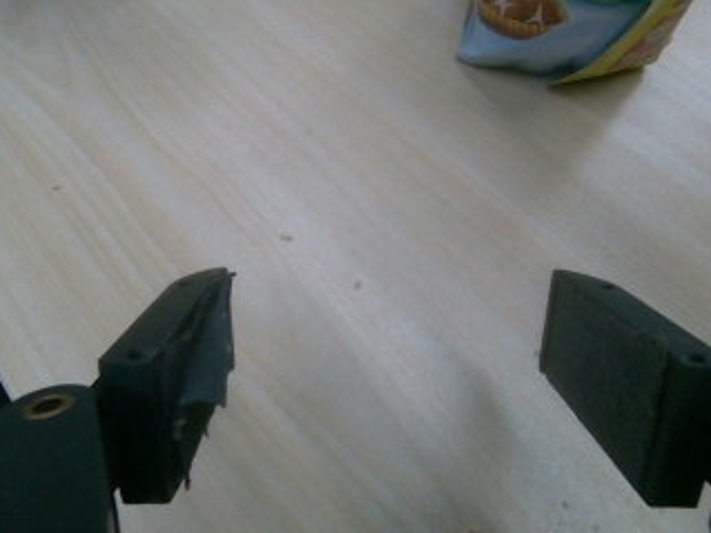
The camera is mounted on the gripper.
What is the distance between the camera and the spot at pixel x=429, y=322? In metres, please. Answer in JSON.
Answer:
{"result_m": 0.134}
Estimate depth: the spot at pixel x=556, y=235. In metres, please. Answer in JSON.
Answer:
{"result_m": 0.148}
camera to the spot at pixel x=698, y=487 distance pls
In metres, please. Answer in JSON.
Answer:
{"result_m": 0.070}
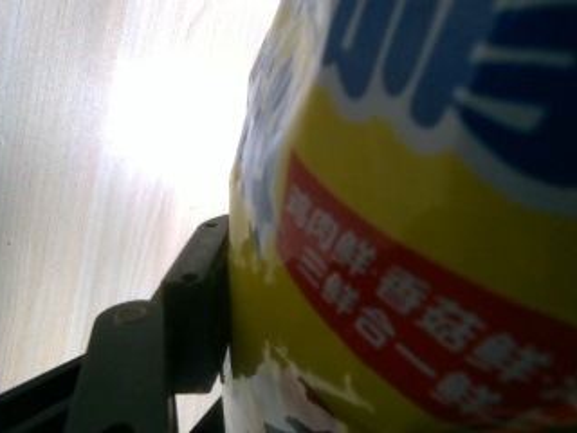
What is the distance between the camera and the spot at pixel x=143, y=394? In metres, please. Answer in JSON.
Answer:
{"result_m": 0.058}
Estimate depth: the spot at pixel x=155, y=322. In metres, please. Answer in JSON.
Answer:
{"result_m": 0.074}
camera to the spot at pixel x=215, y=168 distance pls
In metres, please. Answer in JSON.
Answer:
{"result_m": 0.310}
